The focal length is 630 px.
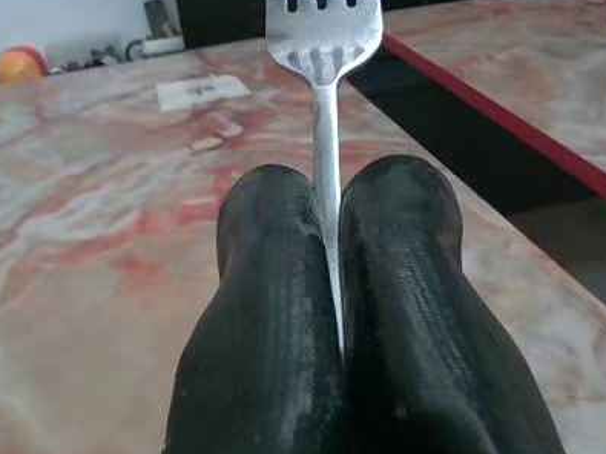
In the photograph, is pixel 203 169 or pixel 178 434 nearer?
pixel 178 434

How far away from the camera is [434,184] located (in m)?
0.096

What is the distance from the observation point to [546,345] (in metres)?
0.303

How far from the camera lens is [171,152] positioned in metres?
0.551

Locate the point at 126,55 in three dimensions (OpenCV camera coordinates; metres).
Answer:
(-0.386, -0.373, 1.320)

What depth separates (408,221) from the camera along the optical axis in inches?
3.32

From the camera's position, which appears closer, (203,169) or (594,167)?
(594,167)

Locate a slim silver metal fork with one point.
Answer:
(322, 39)

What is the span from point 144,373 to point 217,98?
1.357 ft

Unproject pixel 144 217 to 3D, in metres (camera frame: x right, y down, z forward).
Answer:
(-0.115, -0.007, 0.450)

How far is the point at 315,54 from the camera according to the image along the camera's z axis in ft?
0.396

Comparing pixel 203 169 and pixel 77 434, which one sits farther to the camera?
pixel 203 169

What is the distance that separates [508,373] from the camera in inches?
2.57

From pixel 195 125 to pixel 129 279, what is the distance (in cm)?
25.6

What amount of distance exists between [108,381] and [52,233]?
0.173 metres

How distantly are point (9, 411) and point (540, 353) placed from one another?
0.252m

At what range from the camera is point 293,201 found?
3.70 inches

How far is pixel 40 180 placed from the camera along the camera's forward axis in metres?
0.527
